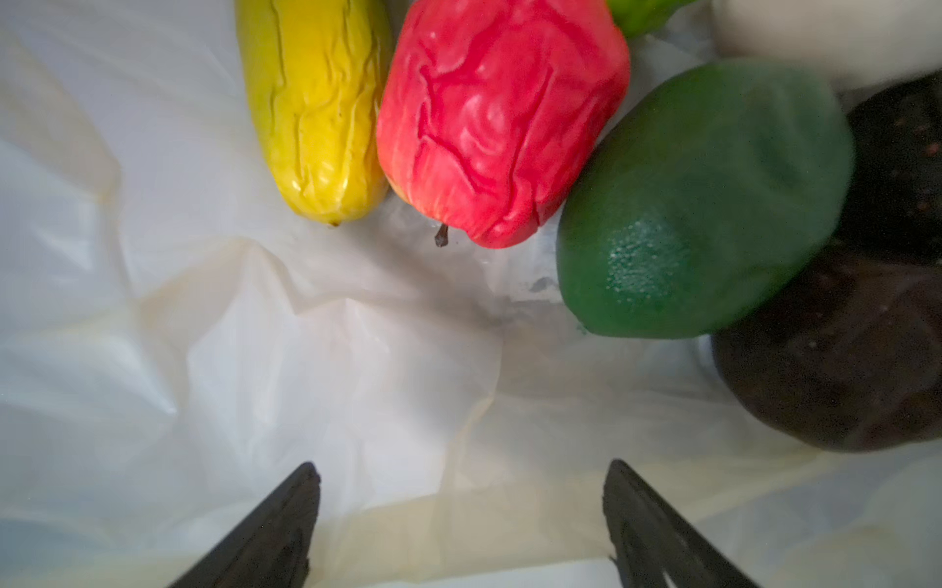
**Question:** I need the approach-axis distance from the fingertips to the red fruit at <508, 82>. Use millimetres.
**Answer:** approx. 25 mm

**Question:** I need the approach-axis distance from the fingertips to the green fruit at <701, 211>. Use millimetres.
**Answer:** approx. 16 mm

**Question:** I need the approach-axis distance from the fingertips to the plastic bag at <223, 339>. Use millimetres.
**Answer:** approx. 76 mm

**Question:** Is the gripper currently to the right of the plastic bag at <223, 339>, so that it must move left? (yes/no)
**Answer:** yes

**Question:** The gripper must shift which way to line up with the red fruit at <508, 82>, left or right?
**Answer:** right

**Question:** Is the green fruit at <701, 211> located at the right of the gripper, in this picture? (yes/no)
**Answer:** yes

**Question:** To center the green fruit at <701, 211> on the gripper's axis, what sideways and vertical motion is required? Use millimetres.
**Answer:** 58 mm right / 68 mm up

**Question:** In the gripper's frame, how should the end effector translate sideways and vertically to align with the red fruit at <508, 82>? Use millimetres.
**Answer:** 11 mm right / 94 mm up

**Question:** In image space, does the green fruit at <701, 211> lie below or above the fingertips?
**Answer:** above

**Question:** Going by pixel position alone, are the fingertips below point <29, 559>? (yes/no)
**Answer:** no

